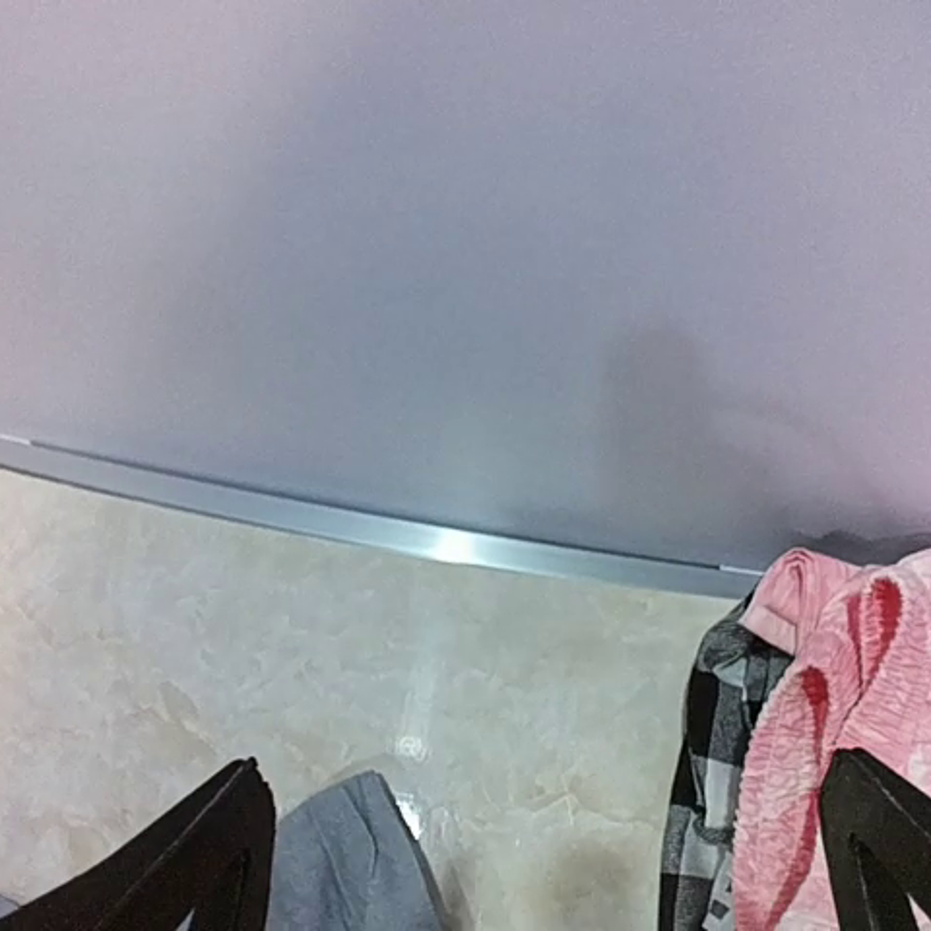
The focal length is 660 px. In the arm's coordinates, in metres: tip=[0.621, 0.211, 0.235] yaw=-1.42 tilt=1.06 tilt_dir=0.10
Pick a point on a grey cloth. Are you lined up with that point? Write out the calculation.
Grey cloth: pixel (350, 871)
Going straight down, the gripper lands at: (507, 854)
Offset right in the image ≈ -0.072 m
Offset up in the image ≈ -0.012 m
Image right, in the arm's axes = (cos(yaw), sin(yaw)) = (cos(-1.42), sin(-1.42)) = (0.150, -0.989)
Image up, in the arm's axes = (-sin(yaw), cos(yaw)) = (0.989, 0.150)
Move = offset right * image right + offset up * image up = -0.072 * (0.150, -0.989) + (-0.012) * (0.989, 0.150) = (-0.023, 0.069) m
Goal = tip + move = (0.621, 0.211) + (-0.023, 0.069) = (0.598, 0.280) m
Length of the move = sqrt((-0.023)^2 + 0.069^2) = 0.073 m
Lined up (within 0.02 m)? 0.073 >= 0.02, so no
